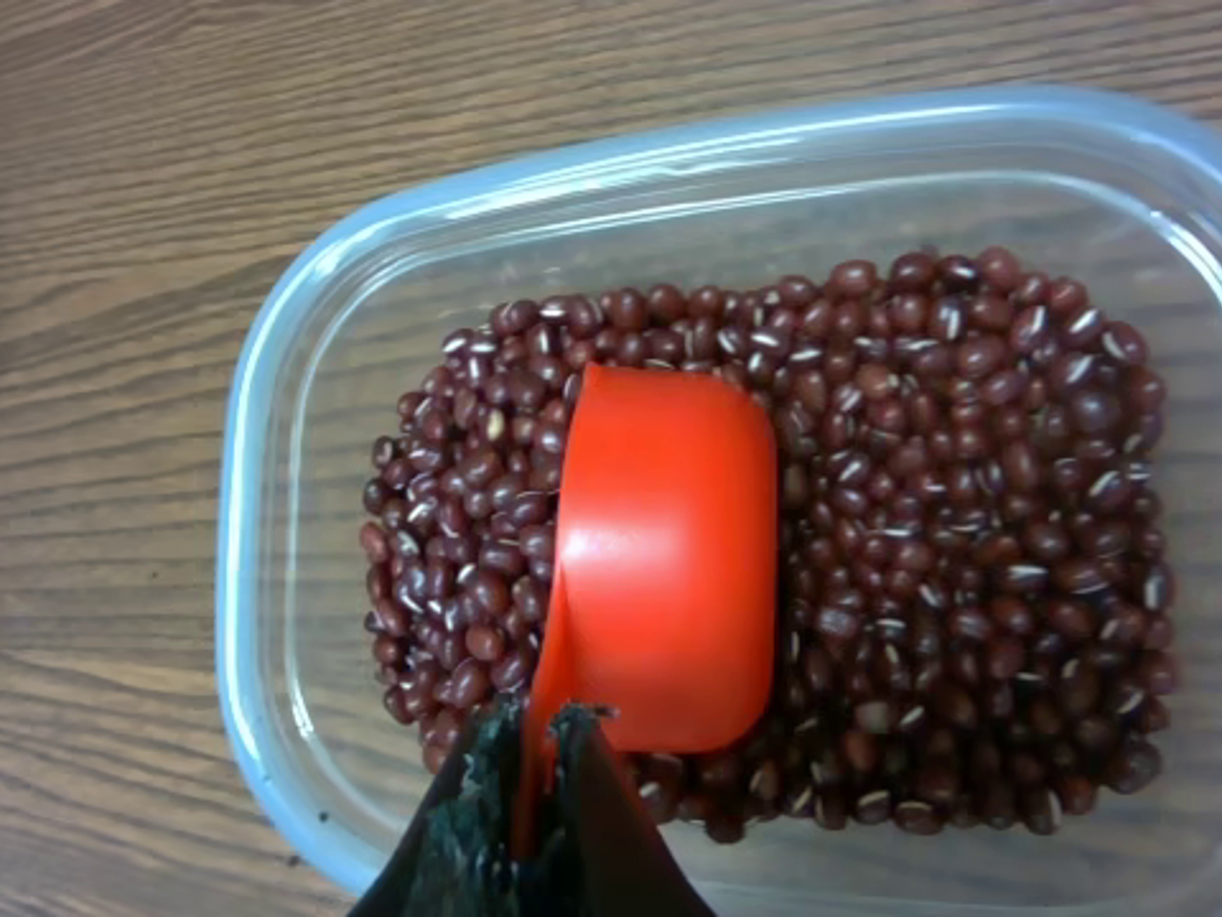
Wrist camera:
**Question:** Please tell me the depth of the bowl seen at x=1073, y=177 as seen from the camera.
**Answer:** Close to 10.9 cm.

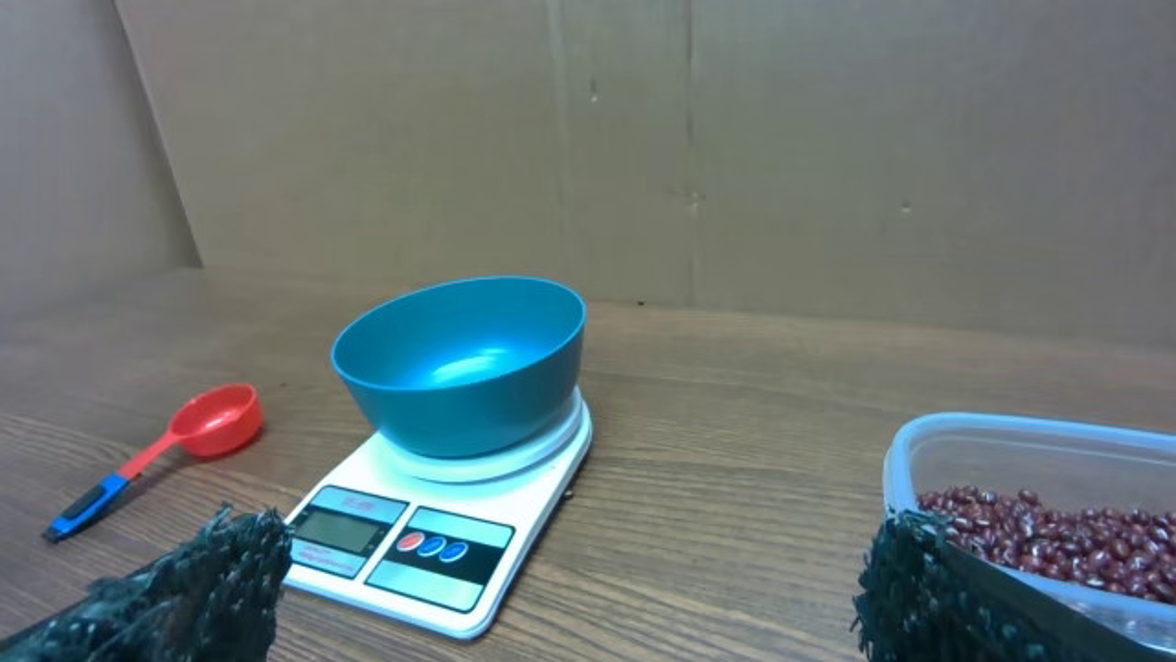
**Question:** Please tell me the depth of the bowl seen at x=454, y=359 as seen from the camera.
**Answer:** Close to 47.0 cm.

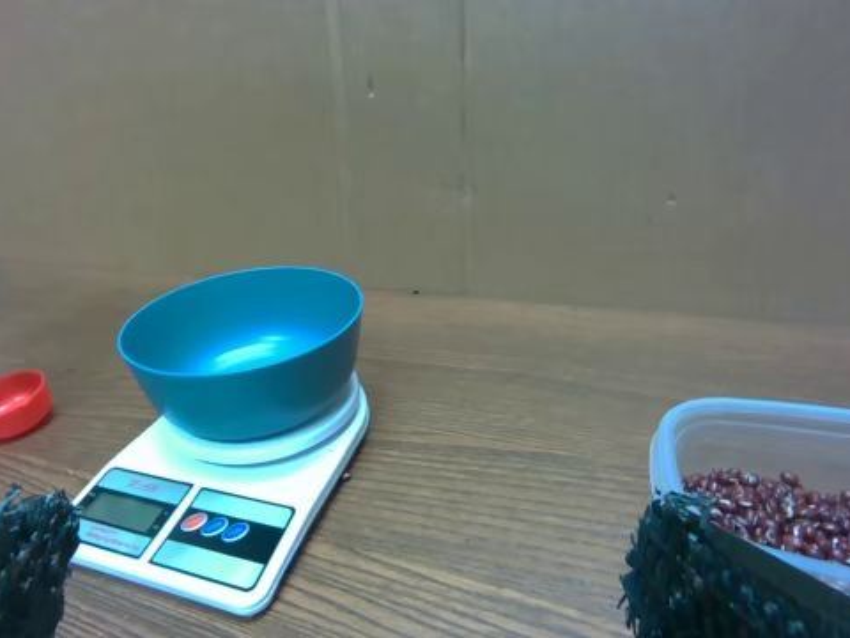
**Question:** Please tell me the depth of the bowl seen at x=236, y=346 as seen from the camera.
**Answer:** Close to 47.0 cm.

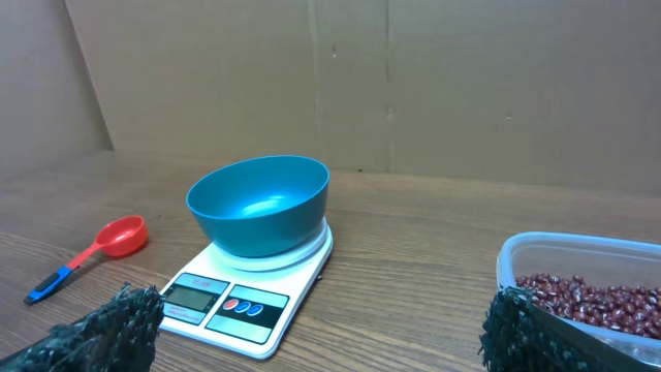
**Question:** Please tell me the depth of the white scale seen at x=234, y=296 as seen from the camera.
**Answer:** Close to 34.6 cm.

